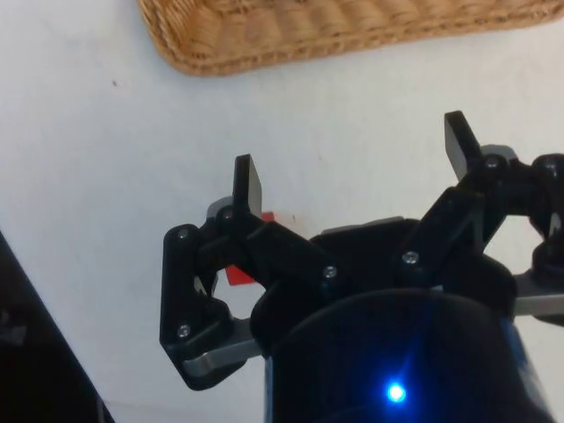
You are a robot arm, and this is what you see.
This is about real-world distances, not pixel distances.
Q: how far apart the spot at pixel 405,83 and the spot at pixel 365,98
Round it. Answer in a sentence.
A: As the crow flies, the spot at pixel 405,83 to the spot at pixel 365,98 is 0.03 meters.
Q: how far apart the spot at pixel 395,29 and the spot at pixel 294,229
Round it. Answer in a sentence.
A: As the crow flies, the spot at pixel 395,29 to the spot at pixel 294,229 is 0.23 meters.
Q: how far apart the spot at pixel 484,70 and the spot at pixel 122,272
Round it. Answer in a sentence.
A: As the crow flies, the spot at pixel 484,70 to the spot at pixel 122,272 is 0.40 meters.
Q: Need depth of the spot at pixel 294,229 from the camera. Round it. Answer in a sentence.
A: The spot at pixel 294,229 lies at roughly 0.54 meters from the camera.
